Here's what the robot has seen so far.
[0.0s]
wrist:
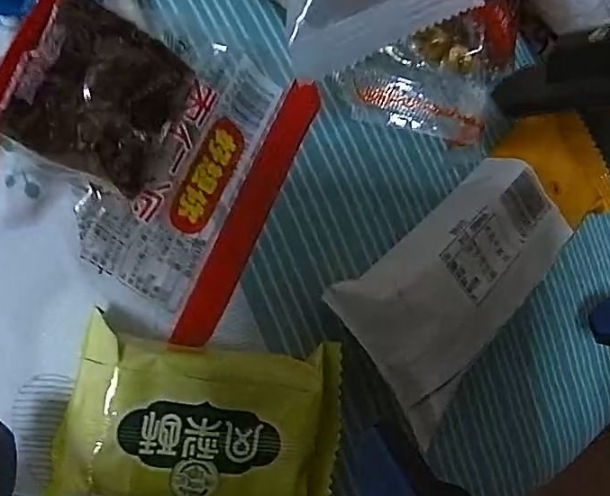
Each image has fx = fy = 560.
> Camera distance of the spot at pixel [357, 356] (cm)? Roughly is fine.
approximately 16 centimeters
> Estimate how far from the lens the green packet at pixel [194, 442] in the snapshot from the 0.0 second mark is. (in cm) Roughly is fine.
approximately 13 centimeters
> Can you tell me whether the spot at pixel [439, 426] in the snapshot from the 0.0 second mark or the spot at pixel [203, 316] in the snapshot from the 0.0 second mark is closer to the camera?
the spot at pixel [203, 316] in the snapshot from the 0.0 second mark
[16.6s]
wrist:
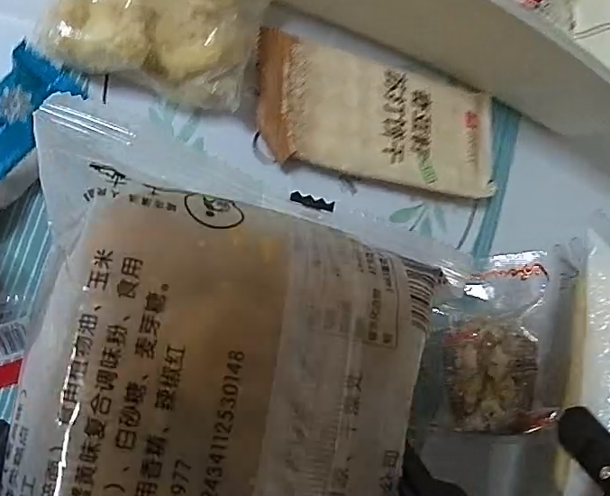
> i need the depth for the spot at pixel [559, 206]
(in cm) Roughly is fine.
approximately 32 centimeters
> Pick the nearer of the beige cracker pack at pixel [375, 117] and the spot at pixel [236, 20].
the spot at pixel [236, 20]
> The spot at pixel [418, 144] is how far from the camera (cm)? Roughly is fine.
approximately 26 centimeters
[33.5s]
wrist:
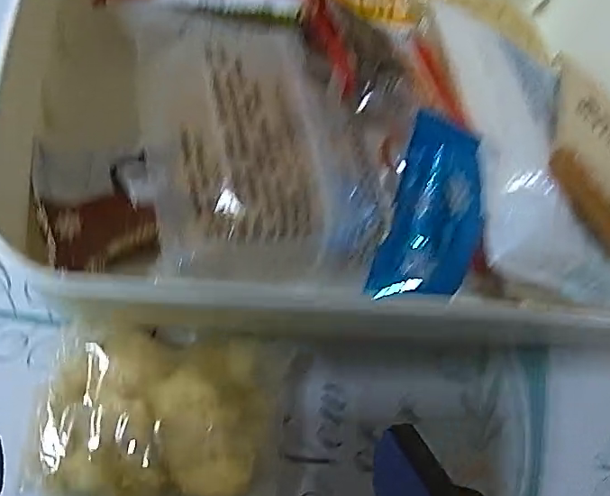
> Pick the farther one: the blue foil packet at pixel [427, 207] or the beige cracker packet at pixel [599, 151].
the beige cracker packet
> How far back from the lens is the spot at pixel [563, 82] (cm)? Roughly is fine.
approximately 25 centimeters
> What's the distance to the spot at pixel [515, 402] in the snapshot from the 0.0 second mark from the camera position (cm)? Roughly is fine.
approximately 18 centimeters
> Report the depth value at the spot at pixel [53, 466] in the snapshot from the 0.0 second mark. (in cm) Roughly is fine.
approximately 12 centimeters
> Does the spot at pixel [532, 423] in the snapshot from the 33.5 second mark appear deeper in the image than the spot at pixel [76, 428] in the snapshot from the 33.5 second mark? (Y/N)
Y
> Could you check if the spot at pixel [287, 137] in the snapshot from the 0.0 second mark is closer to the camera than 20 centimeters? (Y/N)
Y
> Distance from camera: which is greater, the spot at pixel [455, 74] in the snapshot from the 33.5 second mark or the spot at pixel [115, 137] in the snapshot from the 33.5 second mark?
the spot at pixel [455, 74] in the snapshot from the 33.5 second mark
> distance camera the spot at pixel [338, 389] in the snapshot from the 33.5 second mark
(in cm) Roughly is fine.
approximately 22 centimeters
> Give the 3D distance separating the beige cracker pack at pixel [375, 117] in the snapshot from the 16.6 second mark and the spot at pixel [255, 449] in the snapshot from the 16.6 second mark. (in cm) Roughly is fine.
approximately 20 centimeters
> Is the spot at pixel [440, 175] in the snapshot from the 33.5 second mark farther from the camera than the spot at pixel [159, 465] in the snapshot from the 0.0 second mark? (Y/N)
Y
